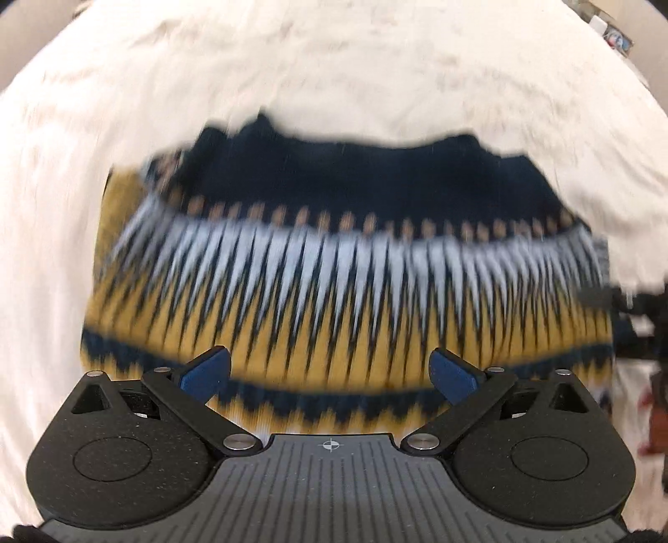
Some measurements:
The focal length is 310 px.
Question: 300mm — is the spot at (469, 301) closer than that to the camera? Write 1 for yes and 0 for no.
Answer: 1

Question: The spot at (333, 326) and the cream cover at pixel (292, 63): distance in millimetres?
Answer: 277mm

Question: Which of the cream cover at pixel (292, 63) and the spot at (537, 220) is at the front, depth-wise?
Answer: the spot at (537, 220)

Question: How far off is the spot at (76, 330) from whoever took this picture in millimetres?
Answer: 176mm

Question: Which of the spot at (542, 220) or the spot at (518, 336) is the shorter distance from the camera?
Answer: the spot at (518, 336)

